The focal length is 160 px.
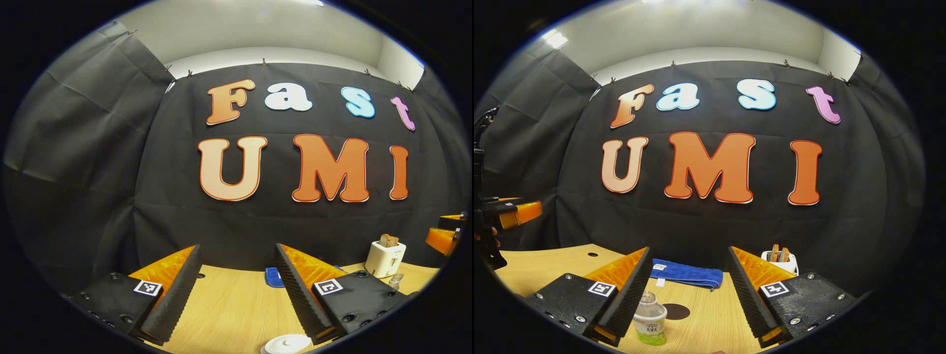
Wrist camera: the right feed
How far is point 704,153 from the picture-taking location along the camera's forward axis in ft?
2.03

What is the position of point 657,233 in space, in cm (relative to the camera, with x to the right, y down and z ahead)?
(-21.8, 27.7, 60.4)

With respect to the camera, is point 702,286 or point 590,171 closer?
point 702,286

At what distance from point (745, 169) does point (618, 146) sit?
0.61 metres

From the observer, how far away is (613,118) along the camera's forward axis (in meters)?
0.71

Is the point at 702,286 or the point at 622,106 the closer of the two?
the point at 702,286

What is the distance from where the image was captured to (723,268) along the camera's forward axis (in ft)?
1.92

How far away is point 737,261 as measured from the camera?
0.11 meters

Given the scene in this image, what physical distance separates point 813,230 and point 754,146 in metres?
0.50

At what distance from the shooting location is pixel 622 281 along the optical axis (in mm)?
72

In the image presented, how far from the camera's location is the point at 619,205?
2.042ft

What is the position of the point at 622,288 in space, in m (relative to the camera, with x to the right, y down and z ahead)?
(-0.052, 0.079, 0.062)

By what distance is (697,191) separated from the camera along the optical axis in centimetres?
60.5

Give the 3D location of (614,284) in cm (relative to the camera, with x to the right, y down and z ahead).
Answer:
(-5.9, 8.0, 6.5)

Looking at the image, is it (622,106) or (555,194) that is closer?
(555,194)

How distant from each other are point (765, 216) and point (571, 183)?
100.0 cm

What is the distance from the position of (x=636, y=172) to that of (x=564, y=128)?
652 millimetres

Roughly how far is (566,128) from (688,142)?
81.9 cm

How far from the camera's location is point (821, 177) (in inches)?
22.22

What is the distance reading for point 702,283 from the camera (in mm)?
470

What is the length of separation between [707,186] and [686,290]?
465mm
